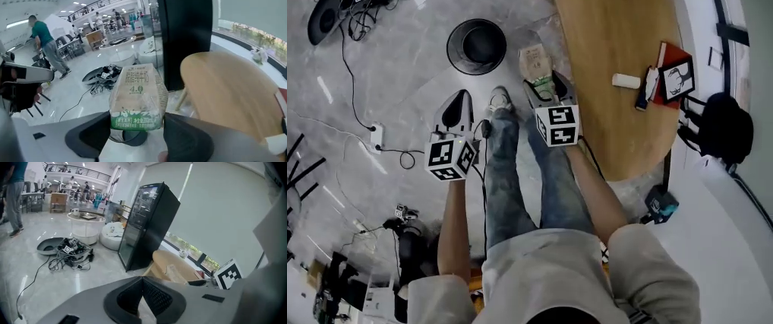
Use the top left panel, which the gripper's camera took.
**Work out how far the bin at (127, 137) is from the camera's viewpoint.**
About 51.9 cm

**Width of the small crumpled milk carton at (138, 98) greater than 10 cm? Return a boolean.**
False

